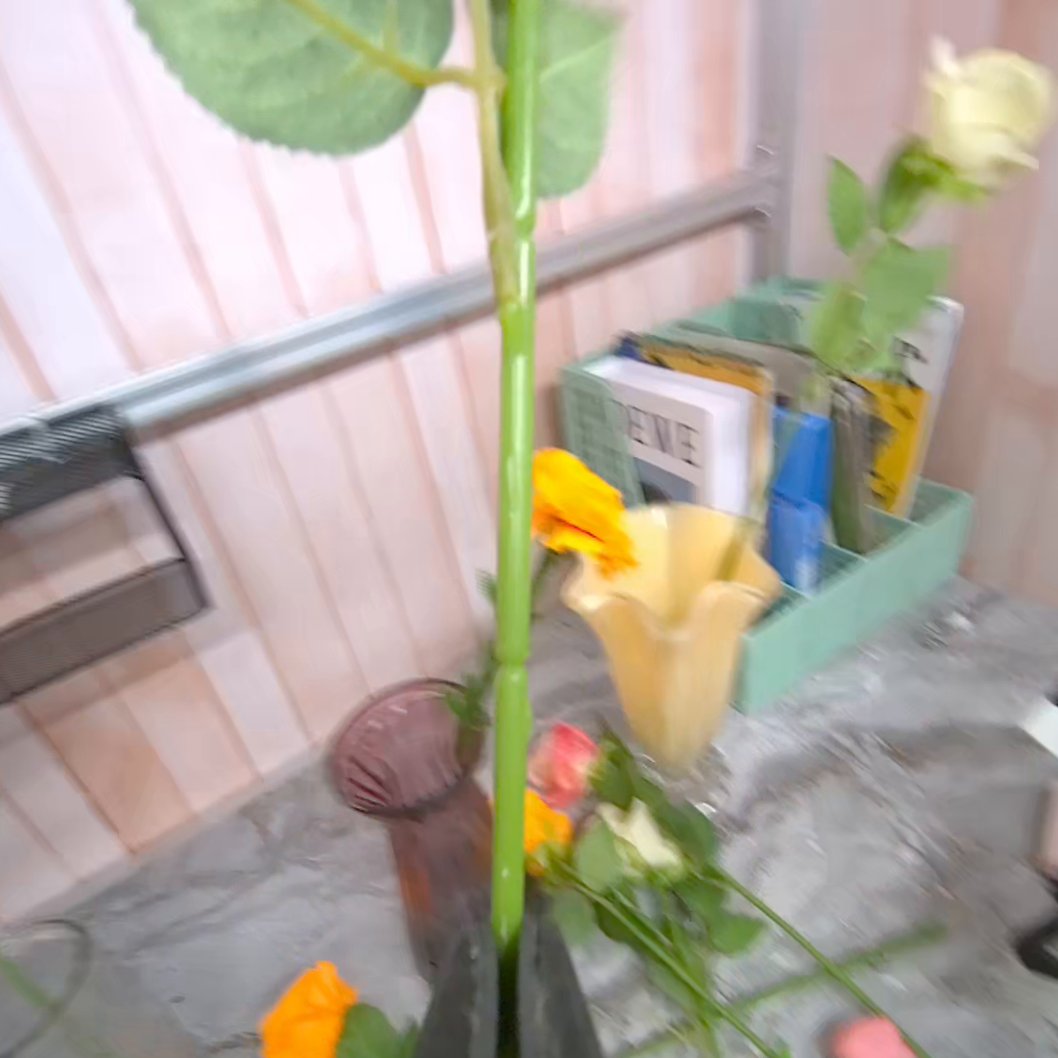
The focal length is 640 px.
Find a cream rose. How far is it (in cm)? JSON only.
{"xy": [993, 92], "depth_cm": 34.7}
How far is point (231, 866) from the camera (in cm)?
59.1
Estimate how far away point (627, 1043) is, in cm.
41.9
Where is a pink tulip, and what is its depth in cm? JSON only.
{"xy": [562, 759], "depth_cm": 53.8}
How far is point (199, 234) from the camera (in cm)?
50.7
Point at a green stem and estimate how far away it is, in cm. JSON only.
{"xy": [835, 969], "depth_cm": 42.0}
